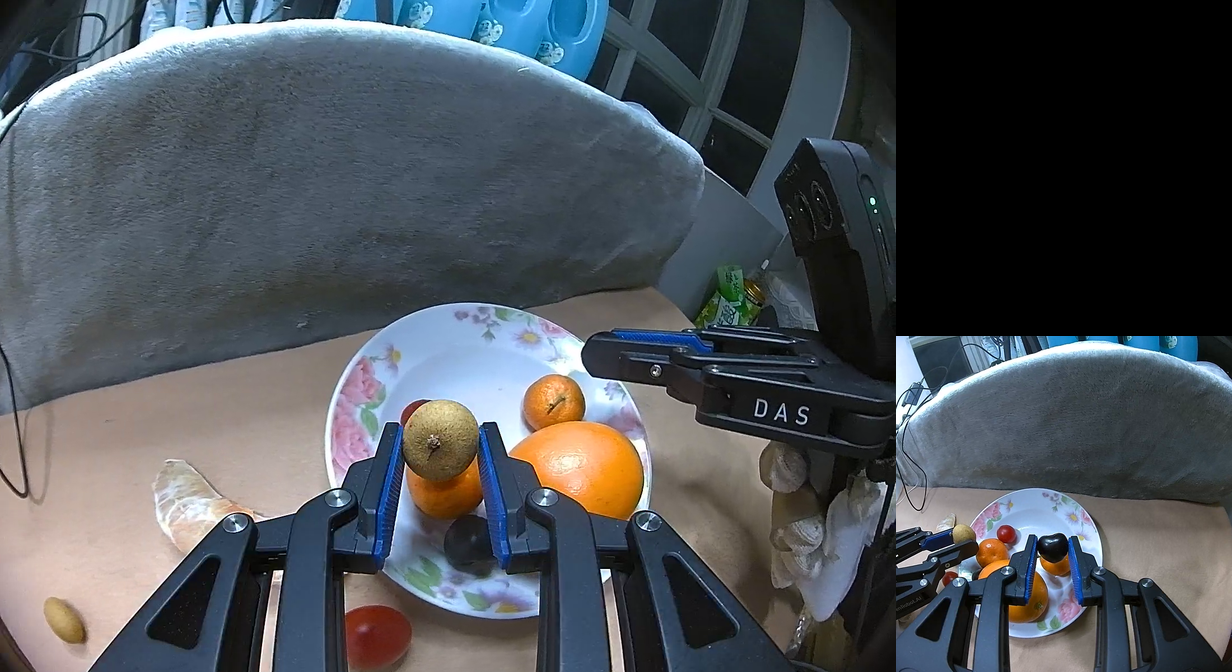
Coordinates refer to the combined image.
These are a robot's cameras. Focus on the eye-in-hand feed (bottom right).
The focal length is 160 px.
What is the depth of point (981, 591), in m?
0.065
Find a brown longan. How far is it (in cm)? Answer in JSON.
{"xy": [963, 532], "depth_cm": 14.0}
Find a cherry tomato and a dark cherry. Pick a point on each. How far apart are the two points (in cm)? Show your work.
Cherry tomato: pixel (1006, 533), depth ≈ 19.0 cm
Dark cherry: pixel (1052, 546), depth ≈ 11.1 cm
Offset in the image plane ≈ 5.7 cm
Depth offset = 19.0 − 11.1 = 7.9 cm
Distance = √(offset in the image plane² + depth offset²) = √(5.7² + 7.9²) = 9.7 cm
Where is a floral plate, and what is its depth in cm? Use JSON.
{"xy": [1075, 517], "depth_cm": 17.5}
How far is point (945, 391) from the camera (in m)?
0.135
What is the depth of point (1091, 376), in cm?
9.5
